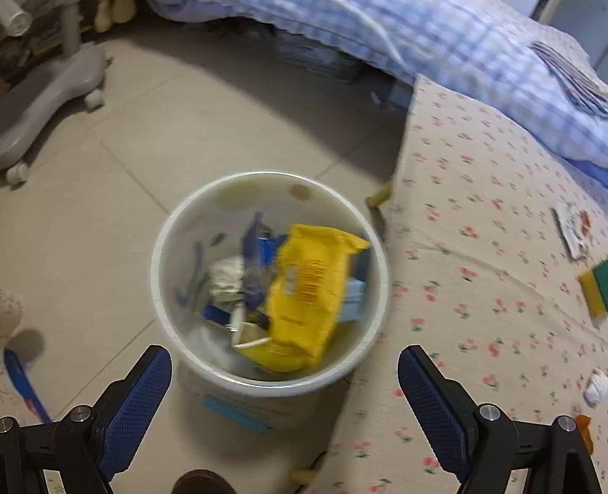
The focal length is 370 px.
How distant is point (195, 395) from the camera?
324mm

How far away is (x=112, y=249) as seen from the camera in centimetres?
51.6

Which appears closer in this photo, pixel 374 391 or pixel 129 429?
pixel 129 429

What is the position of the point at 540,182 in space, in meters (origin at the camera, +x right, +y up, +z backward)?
(0.325, 0.094, -0.323)

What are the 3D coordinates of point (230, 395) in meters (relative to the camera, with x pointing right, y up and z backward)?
(-0.086, -0.176, -0.328)

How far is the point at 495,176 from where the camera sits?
0.995 feet

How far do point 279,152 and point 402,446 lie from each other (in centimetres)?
63.5

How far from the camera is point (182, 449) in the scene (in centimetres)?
38.1

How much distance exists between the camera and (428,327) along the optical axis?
213mm

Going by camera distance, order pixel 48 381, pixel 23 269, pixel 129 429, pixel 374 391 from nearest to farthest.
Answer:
pixel 129 429, pixel 374 391, pixel 48 381, pixel 23 269

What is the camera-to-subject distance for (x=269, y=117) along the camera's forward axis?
73.8 centimetres

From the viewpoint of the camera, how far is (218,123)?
0.70 m

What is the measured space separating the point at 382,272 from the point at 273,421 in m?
0.23

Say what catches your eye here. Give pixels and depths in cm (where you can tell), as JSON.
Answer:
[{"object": "printed packet", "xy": [572, 228]}, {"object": "blue wrapper", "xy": [24, 388]}, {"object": "white trash bin", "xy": [268, 178], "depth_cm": 26.5}, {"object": "small crumpled white scrap", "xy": [597, 386]}, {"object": "yellow-green sponge", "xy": [602, 285]}, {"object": "yellow wrapper", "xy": [311, 298], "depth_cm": 22.3}]

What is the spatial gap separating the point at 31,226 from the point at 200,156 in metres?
0.45

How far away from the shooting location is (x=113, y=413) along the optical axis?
0.06 meters

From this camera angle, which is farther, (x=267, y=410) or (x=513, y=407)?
(x=267, y=410)

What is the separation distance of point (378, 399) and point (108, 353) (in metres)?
0.46
